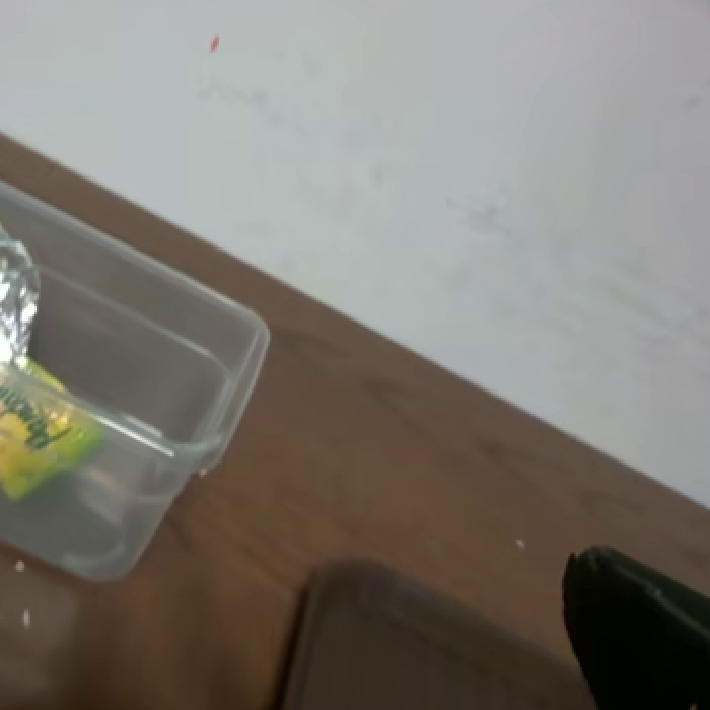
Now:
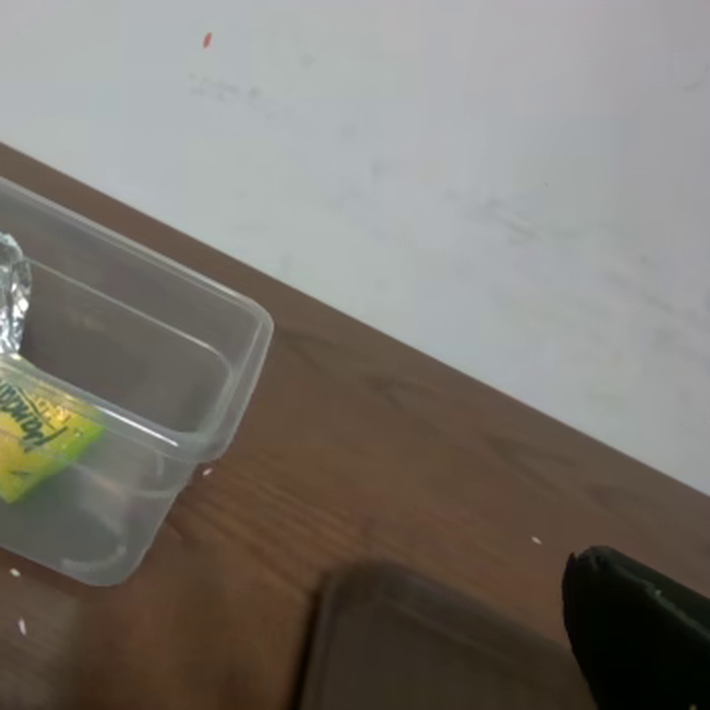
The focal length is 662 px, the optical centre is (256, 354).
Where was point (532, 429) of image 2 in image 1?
[524, 433]
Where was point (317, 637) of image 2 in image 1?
[304, 633]
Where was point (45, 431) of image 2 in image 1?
[50, 431]
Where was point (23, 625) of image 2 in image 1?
[27, 617]
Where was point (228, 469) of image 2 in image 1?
[223, 470]
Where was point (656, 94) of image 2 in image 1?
[653, 109]
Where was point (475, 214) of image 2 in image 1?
[473, 222]
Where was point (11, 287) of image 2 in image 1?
[20, 292]
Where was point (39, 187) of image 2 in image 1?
[47, 186]
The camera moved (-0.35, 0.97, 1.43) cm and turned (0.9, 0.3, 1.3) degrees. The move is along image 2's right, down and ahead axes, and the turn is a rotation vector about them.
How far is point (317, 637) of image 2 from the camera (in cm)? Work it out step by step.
Same point in image 1: (304, 633)
Lens distortion: small
With the camera's turn undone = (304, 633) rotated by (-0.9, -0.3, -1.3) degrees = (307, 644)
Shift in x = 307 - 317 = -10 px
Pixels from centre = 307 - 256 = 51 px
Depth = (focal length · move right - pixels from centre · move ahead) / shift = (662 · (-0.35) - 51 · 1.43) / (-10) = (-231.7 - 72.93) / (-10) = -304.63 / (-10) = 30.5 cm
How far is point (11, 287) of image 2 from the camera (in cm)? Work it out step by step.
Same point in image 1: (20, 292)
Lens distortion: small
With the camera's turn undone = (20, 292) rotated by (-0.9, -0.3, -1.3) degrees = (15, 308)
Shift in y = 308 - 287 = 21 px
Pixels from centre = 308 - 354 = -46 px
Depth = (focal length · move down - pixels from centre · move ahead) / shift = (662 · 0.97 - (-46) · 1.43) / 21 = (642.14 - (-65.78)) / 21 = 707.92 / 21 = 33.7 cm
